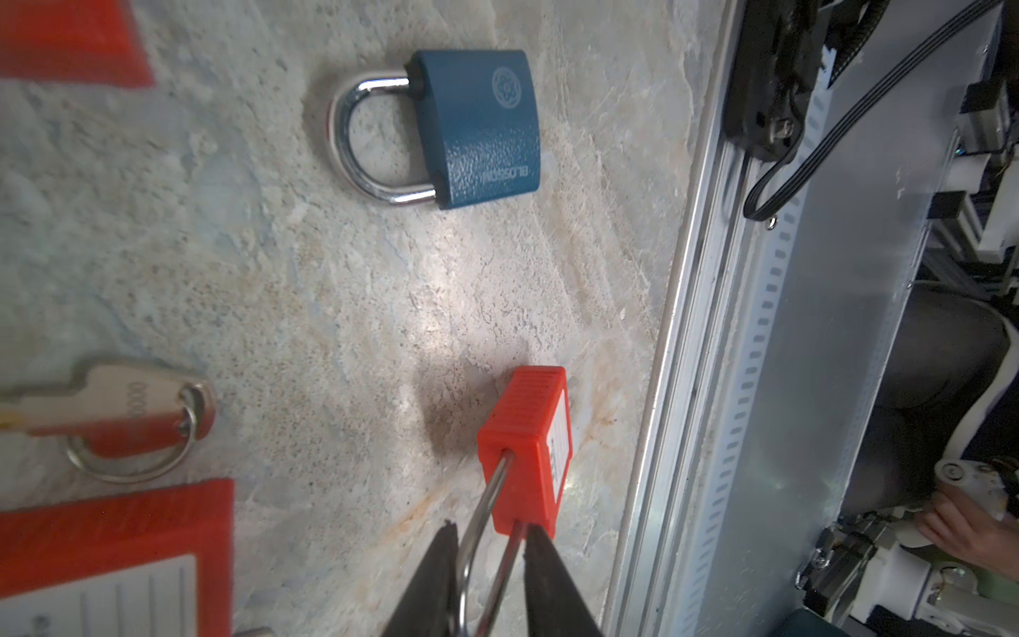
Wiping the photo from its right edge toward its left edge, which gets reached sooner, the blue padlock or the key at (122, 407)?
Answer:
the blue padlock
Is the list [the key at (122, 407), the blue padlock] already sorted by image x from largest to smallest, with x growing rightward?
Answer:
no
